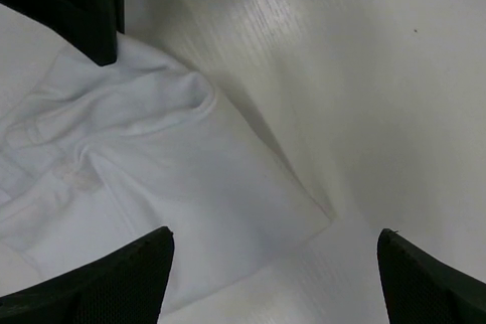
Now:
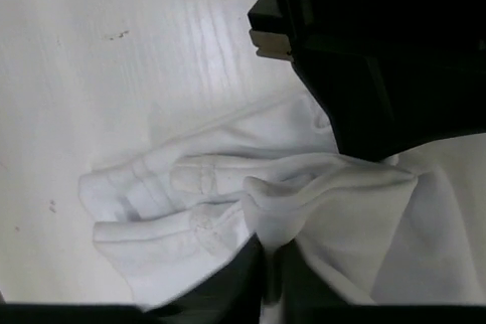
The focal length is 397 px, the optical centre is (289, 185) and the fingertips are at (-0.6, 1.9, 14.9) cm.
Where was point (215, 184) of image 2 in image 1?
[38, 132]
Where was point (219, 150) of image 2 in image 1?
[35, 110]
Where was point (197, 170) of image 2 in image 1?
[22, 127]
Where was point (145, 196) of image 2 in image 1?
[1, 172]
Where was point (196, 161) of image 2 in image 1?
[21, 123]
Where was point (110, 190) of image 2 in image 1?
out of view
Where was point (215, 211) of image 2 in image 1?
[69, 159]
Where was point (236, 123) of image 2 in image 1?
[39, 86]
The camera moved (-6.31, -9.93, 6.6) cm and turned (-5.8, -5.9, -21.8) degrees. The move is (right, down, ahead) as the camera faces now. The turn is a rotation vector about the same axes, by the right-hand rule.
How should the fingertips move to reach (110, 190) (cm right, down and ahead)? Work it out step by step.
Same point in image 1: out of view, so can't triangulate
Depth by eye ~ 21.1 cm
Right of the camera = (x - centre x) * depth / focal length = (110 - 289) * 21.1 / 397 = -9.5 cm
Down from the camera = (y - centre y) * depth / focal length = (190 - 185) * 21.1 / 397 = 0.3 cm
From the fingertips = (right, down, depth) - fingertips = (-9.5, 0.3, 21.1) - (-0.6, 1.9, 14.9) = (-8.9, -1.6, 6.2) cm
Would closing now pinch that exact spot? no
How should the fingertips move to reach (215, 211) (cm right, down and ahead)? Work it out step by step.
Same point in image 1: (69, 159)
Lens distortion: small
Without the rotation = (69, 159) rotated by (5.8, 5.9, 21.8) degrees = (146, 51)
Disparity in y = 51 - 211 = -160 px
Pixels from centre = 51 - 185 = -134 px
Depth = (focal length * move down - pixels from centre * move ahead) / disparity = (397 * (-9.93) - (-134) * 6.6) / (-160) = (-3942.21 - (-884.4)) / (-160) = -3057.81 / (-160) = 19.1 cm
Right of the camera = (x - centre x) * depth / focal length = (215 - 289) * 19.1 / 397 = -3.6 cm
Down from the camera = (y - centre y) * depth / focal length = (211 - 185) * 19.1 / 397 = 1.3 cm
From the fingertips = (right, down, depth) - fingertips = (-3.6, 1.3, 19.1) - (-0.6, 1.9, 14.9) = (-3.0, -0.6, 4.2) cm
Would closing now pinch that exact spot? no
